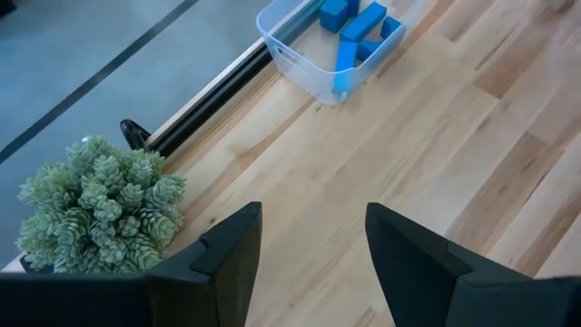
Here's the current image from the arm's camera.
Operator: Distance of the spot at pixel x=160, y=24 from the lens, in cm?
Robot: ~182.2 centimetres
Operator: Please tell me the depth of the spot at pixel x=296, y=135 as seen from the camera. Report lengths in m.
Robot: ~0.382 metres
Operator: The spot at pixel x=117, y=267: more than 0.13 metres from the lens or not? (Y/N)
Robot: Y
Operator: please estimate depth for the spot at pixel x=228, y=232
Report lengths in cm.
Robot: ~7.8 centimetres
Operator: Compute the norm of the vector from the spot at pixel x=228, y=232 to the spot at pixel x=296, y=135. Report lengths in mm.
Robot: ~310 millimetres
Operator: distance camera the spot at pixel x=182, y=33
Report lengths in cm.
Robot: ~177.5 centimetres
